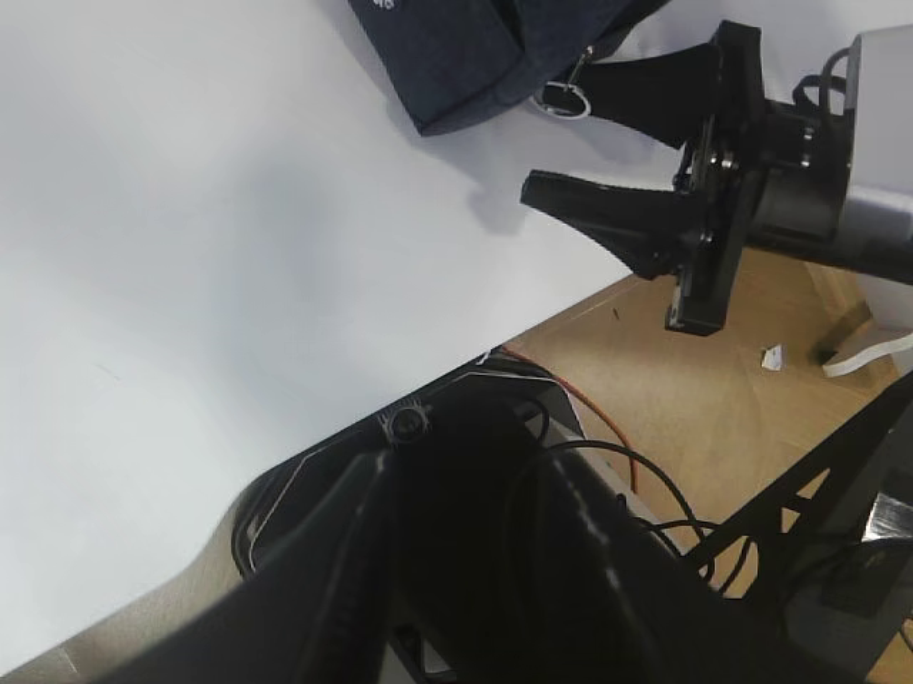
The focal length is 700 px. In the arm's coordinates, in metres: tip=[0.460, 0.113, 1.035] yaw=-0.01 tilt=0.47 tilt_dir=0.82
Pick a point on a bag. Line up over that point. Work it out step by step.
Bag: pixel (464, 60)
Going straight down, the gripper lands at: (298, 365)
Error right in the picture: about 0.065 m
Error up in the picture: about 0.144 m
Picture right, in the arm's axes = (cos(yaw), sin(yaw)) = (cos(-0.01), sin(-0.01)) = (1.000, -0.010)
Picture up, in the arm's axes = (-sin(yaw), cos(yaw)) = (0.010, 1.000)
Move = error right * picture right + error up * picture up = 0.065 * (1.000, -0.010) + 0.144 * (0.010, 1.000) = (0.066, 0.143) m
New position = tip + move = (0.460, 0.113) + (0.066, 0.143) = (0.526, 0.256) m
Distance to move = sqrt(0.066^2 + 0.143^2) = 0.157 m
Lined up to begin with (within 0.02 m)? 0.157 >= 0.02, so no
